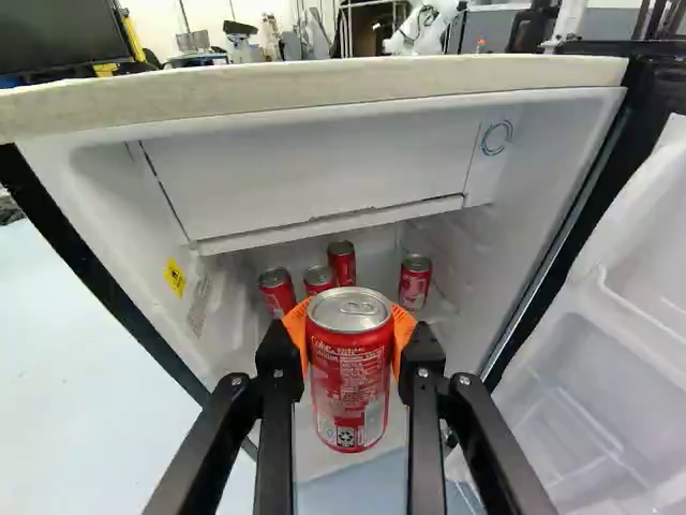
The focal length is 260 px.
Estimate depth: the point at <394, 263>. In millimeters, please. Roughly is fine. 680mm
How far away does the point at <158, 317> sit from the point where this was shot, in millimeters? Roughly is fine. 213mm
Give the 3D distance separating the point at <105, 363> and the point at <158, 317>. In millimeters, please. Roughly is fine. 960mm
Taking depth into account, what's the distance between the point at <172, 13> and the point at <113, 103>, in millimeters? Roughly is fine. 6921mm
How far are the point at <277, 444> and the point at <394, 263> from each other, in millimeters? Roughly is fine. 608mm
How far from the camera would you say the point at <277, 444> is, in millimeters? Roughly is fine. 93mm
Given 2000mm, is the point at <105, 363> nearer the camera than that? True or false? true
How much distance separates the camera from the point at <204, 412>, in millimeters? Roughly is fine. 106mm
